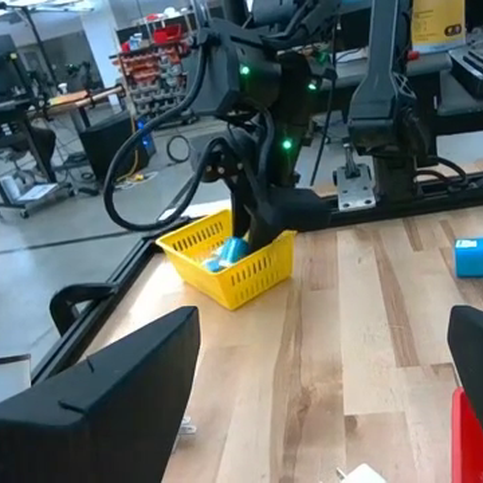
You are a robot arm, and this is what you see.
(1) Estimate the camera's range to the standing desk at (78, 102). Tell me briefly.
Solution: Close to 429.3 centimeters.
